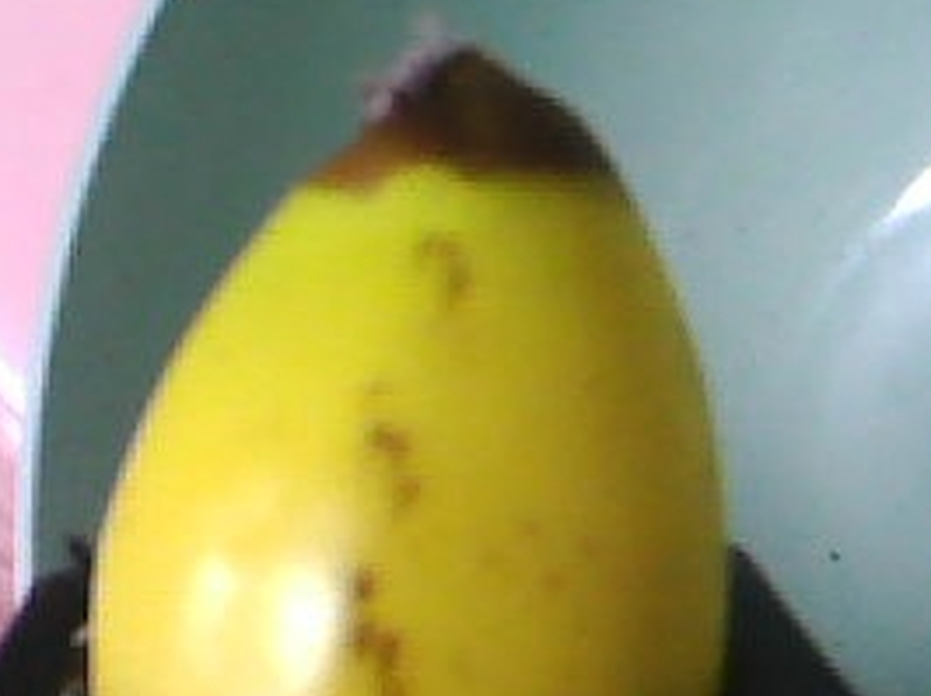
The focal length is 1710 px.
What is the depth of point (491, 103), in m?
0.096
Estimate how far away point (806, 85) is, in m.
0.224
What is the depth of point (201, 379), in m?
0.093
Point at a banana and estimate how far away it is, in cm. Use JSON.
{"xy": [414, 578], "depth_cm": 8.2}
